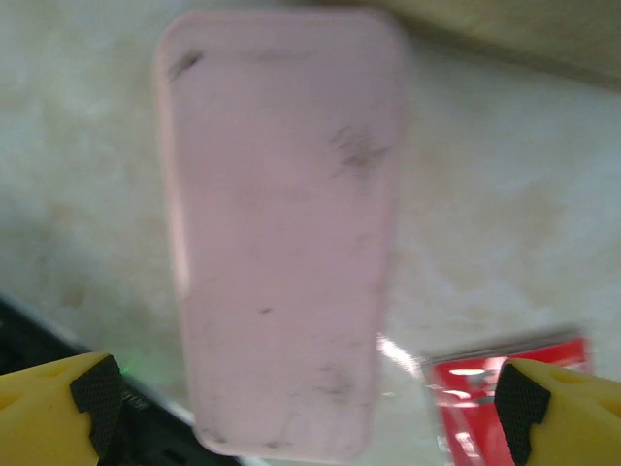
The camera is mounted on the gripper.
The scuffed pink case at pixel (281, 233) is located 69 millimeters from the end effector's fingertips.
